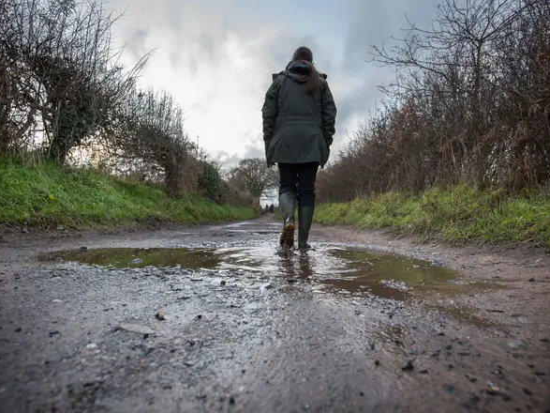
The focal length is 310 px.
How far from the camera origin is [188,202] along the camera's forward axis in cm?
1406

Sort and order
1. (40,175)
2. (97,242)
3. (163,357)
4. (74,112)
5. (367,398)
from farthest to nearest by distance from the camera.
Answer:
1. (74,112)
2. (40,175)
3. (97,242)
4. (163,357)
5. (367,398)

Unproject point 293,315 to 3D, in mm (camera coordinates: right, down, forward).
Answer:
(81, 474, 1362)

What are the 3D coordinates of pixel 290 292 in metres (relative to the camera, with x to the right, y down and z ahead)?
(0.09, 0.48, 1.74)

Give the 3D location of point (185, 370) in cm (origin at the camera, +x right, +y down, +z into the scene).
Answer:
(-26, 47, 89)

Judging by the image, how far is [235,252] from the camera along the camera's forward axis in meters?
3.37

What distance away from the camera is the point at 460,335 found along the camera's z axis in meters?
1.17

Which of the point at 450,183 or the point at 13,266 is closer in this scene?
the point at 13,266

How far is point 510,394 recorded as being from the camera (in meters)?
0.80

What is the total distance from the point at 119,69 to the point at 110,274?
793 cm

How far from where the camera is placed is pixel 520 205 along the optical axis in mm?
3565

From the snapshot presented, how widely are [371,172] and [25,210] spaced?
10224 mm

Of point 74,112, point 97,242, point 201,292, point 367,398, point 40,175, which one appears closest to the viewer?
point 367,398

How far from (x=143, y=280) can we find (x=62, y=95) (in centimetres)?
706

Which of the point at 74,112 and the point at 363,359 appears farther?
the point at 74,112

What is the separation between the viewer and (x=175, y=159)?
13.4 meters

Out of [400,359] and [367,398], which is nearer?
[367,398]

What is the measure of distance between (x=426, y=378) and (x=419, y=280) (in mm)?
1355

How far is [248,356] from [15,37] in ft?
26.1

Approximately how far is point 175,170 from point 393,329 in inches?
516

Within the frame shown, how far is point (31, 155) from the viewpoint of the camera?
5.95 metres

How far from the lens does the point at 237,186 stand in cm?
4568

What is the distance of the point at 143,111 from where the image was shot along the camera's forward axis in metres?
12.5
